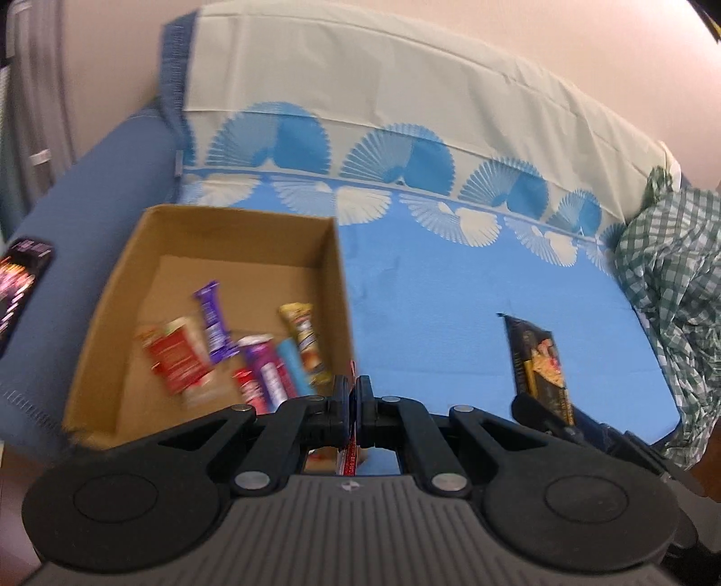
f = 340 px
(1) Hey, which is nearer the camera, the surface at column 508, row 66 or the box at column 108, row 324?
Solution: I'd say the box at column 108, row 324.
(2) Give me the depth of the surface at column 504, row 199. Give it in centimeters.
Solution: About 78.7 centimeters.
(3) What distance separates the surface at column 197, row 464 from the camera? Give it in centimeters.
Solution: It's about 6.1 centimeters away.
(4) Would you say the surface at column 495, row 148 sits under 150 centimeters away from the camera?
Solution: Yes
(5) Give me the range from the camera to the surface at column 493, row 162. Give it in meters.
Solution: Estimated at 0.719 meters.
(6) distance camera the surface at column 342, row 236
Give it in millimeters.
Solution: Around 645 millimeters.
